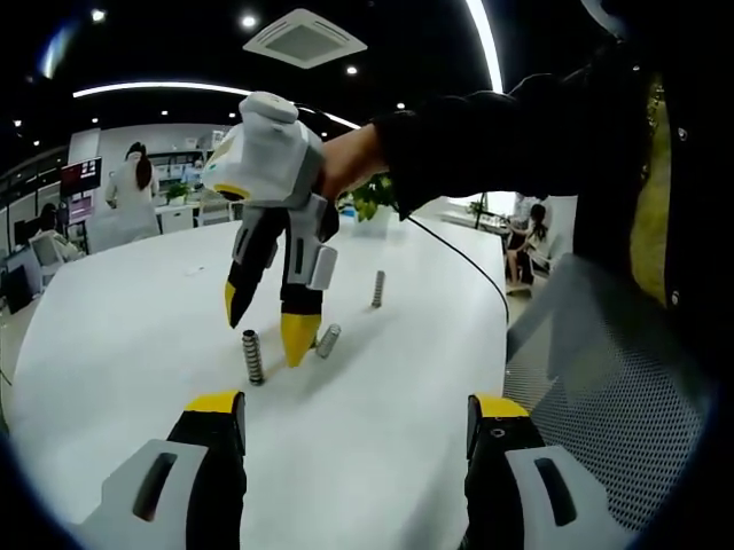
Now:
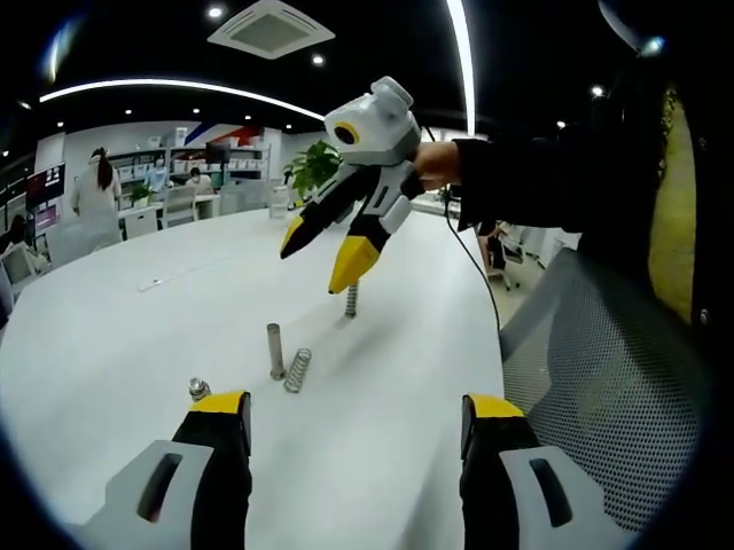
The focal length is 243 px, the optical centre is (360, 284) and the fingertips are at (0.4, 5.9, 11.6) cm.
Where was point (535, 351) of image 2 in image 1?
[536, 347]
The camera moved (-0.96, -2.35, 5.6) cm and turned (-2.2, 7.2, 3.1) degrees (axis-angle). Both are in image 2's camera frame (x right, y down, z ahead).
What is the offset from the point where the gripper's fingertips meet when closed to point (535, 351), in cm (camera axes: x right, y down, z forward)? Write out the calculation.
In image 1: (536, 347)
Lens distortion: large, but it mostly cancels out here
Corrected for the turn = (536, 347) rotated by (2.2, -7.2, -3.1) degrees = (495, 325)
Disparity in x = 495 - 535 = -40 px
Pixels from centre = 495 - 360 = 135 px
Depth = (focal length × move right - pixels from centre × move ahead) / disparity = (243 × (-0.96) - 135 × 5.6) / (-40) = (-233.28 - 756) / (-40) = -989.28 / (-40) = 24.7 cm
Right of the camera ≈ 22.7 cm
Down from the camera ≈ 8.6 cm
From the fingertips = (right, down, depth) - fingertips = (22.7, 8.6, 24.7) - (0.4, 5.9, 11.6) = (22.3, 2.7, 13.1) cm
Would closing now pinch that exact spot? no
